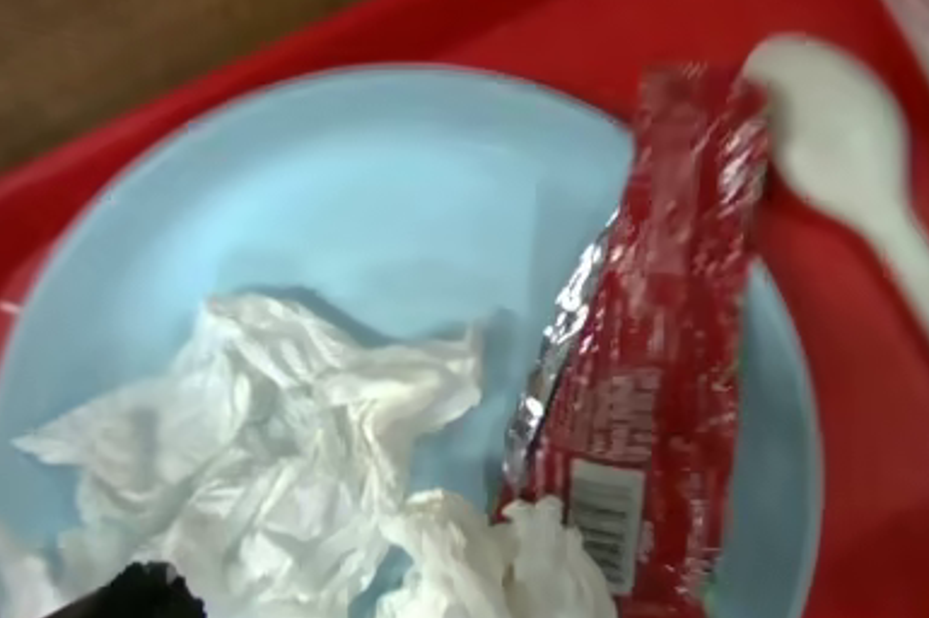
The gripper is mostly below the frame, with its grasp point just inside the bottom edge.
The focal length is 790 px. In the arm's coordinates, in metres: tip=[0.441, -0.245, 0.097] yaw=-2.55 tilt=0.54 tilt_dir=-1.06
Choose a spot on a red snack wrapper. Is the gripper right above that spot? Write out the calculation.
Red snack wrapper: pixel (635, 377)
Where the gripper would land: (555, 508)
Error right in the picture ≈ 0.018 m
Error up in the picture ≈ 0.029 m
Picture right, in the arm's axes = (cos(yaw), sin(yaw)) = (cos(-2.55), sin(-2.55)) = (-0.830, -0.558)
Picture up, in the arm's axes = (-sin(yaw), cos(yaw)) = (0.558, -0.830)
Move = error right × picture right + error up × picture up = 0.018 × (-0.830, -0.558) + 0.029 × (0.558, -0.830) = (0.001, -0.034) m
New position = tip + move = (0.441, -0.245) + (0.001, -0.034) = (0.442, -0.279) m
Distance to move = √(0.001² + (-0.034)²) = 0.034 m
Lined up (within 0.02 m)? 0.034 ≥ 0.02, so no
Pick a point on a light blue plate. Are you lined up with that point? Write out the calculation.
Light blue plate: pixel (336, 208)
Where the gripper would land: (555, 508)
Error right in the picture ≈ -0.052 m
Error up in the picture ≈ 0.069 m
Picture right, in the arm's axes = (cos(yaw), sin(yaw)) = (cos(-2.55), sin(-2.55)) = (-0.830, -0.558)
Picture up, in the arm's axes = (-sin(yaw), cos(yaw)) = (0.558, -0.830)
Move = error right × picture right + error up × picture up = -0.052 × (-0.830, -0.558) + 0.069 × (0.558, -0.830) = (0.082, -0.028) m
New position = tip + move = (0.441, -0.245) + (0.082, -0.028) = (0.523, -0.273) m
Distance to move = √(0.082² + (-0.028)²) = 0.087 m
Lined up (within 0.02 m)? 0.087 ≥ 0.02, so no
